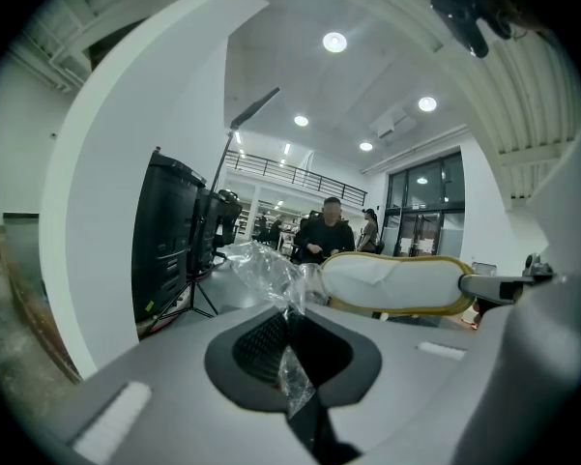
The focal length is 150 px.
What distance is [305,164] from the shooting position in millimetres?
6829

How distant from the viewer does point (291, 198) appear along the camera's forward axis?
6.441 meters

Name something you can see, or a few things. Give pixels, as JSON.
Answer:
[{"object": "slippers", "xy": [392, 285]}]

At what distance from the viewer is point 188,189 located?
82.1 centimetres

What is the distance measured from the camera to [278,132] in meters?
5.925

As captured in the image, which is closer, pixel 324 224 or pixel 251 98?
pixel 324 224

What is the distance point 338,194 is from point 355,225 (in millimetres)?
1711

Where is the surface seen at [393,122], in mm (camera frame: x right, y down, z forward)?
(3613, -3792, 3709)

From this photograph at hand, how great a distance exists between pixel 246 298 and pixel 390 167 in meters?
7.434

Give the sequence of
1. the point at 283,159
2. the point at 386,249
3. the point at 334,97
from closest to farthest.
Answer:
1. the point at 334,97
2. the point at 386,249
3. the point at 283,159

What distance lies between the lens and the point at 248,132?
5889mm

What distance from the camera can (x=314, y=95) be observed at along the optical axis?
4.005 meters

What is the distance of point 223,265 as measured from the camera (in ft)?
7.458

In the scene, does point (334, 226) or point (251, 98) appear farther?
point (251, 98)

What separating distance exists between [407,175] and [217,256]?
291.82 inches

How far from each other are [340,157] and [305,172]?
6.634ft

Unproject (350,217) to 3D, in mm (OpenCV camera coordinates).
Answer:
(2986, -764, 6964)

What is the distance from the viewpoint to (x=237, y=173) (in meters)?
5.724
